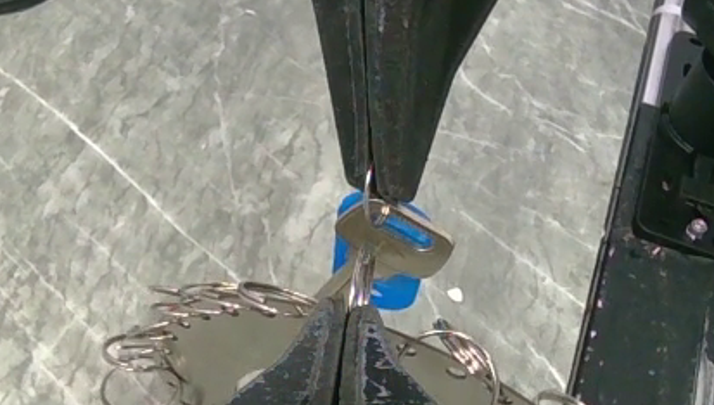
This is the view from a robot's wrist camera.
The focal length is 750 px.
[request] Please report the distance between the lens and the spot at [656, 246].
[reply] 0.450 m
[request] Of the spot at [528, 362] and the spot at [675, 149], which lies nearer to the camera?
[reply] the spot at [528, 362]
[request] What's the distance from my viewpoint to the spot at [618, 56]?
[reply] 0.554 m
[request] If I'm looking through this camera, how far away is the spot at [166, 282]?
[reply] 0.414 m
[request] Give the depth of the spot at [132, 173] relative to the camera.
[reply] 0.457 m
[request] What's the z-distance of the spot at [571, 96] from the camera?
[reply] 0.525 m
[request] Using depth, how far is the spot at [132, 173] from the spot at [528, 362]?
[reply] 0.258 m
